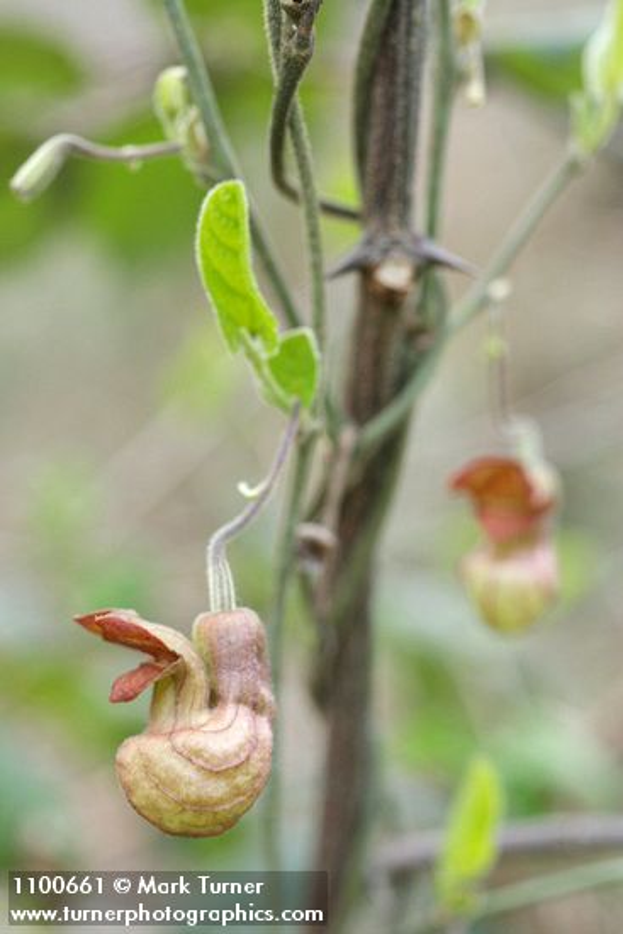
Question: What length does the small green leaf @ [248, 304] have?
Answer: 3 cm.

Question: Give the depth of the thin green stem @ [279, 641] relative to the camera.
Options: 28 cm | 13 cm
Answer: 28 cm

Question: From the camera, how far is the curved flower tube @ [194, 719]?
Options: 22 cm | 9 cm | 14 cm
Answer: 22 cm

